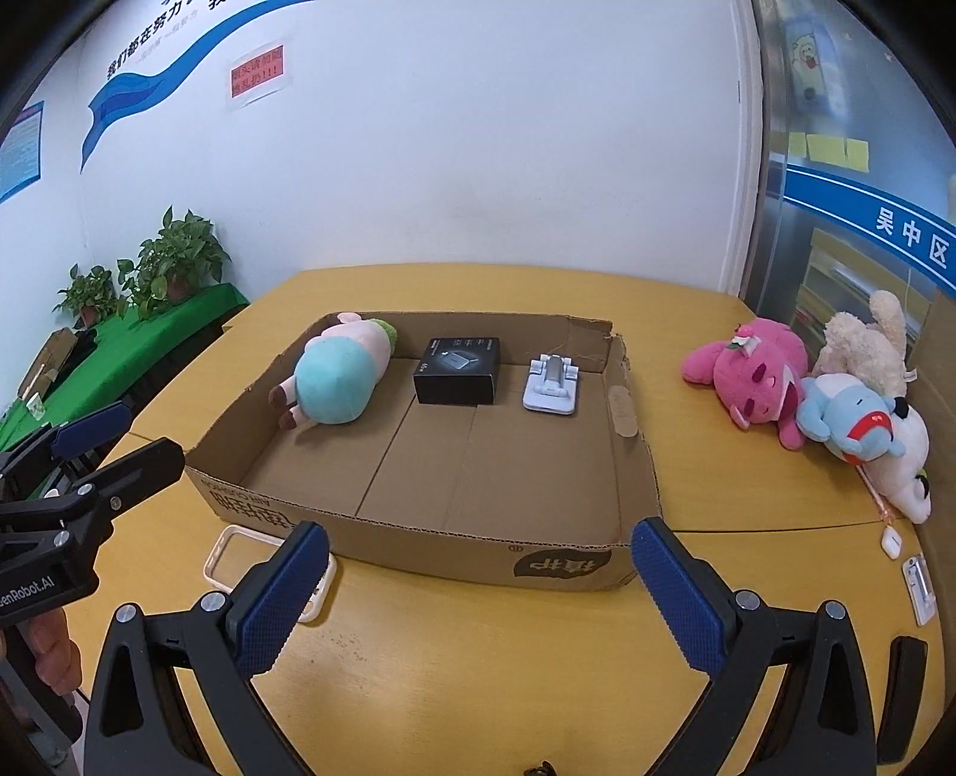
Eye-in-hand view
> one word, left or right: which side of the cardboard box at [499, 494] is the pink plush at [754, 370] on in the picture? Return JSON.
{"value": "right"}
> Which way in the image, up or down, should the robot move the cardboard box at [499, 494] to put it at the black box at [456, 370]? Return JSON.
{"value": "up"}
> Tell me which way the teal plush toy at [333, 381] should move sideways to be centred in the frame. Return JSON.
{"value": "right"}
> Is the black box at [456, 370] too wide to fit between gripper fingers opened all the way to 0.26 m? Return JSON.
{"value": false}
